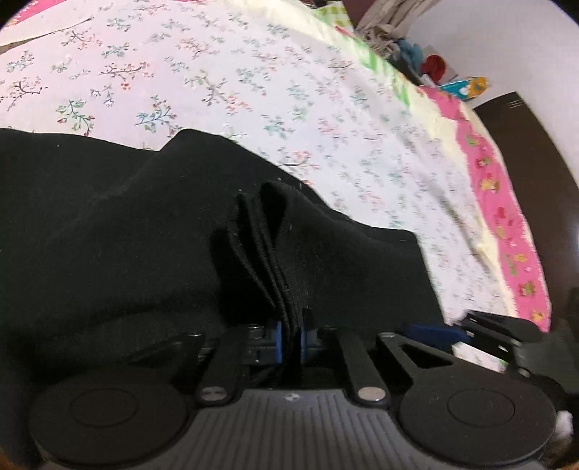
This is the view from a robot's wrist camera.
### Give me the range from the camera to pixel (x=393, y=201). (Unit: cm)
38.6 cm

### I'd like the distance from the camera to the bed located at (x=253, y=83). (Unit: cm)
28.8 cm

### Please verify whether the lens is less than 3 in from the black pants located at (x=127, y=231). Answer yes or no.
No

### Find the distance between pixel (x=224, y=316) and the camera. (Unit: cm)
14.8 cm

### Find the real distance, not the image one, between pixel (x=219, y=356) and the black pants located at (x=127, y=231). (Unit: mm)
99 mm

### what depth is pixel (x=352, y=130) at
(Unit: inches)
15.3 in

